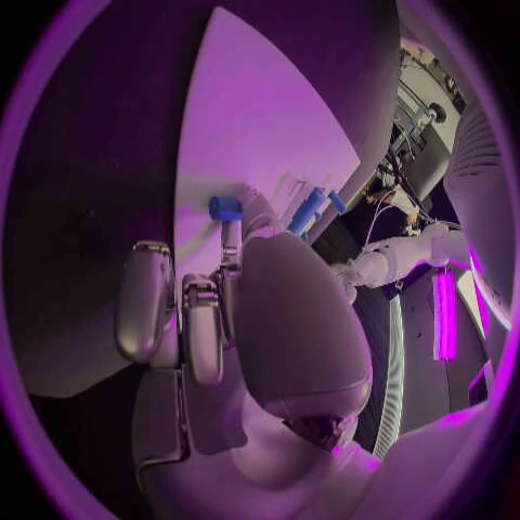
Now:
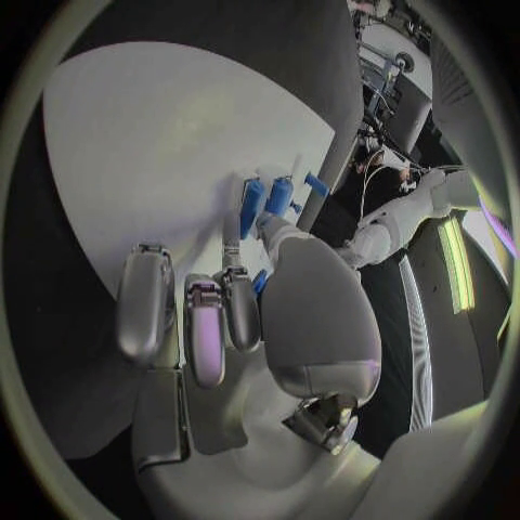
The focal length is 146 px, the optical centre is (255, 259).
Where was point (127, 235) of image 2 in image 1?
[209, 185]
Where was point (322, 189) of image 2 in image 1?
[340, 206]
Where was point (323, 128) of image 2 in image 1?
[350, 154]
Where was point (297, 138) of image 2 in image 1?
[333, 160]
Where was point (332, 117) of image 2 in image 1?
[362, 148]
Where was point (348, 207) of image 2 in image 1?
[353, 232]
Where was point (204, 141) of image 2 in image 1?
[282, 141]
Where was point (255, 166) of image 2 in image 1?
[301, 172]
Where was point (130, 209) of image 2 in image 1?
[221, 166]
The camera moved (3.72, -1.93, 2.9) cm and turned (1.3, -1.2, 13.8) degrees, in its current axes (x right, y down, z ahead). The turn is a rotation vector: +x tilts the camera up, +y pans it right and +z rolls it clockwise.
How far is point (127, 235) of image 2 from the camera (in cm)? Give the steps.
Same point in image 1: (209, 185)
Lens distortion: too large to triangulate
Estimated depth ~ 6.6 cm
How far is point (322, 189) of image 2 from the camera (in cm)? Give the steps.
Same point in image 1: (340, 206)
Lens distortion: too large to triangulate
Estimated depth ~ 21.9 cm
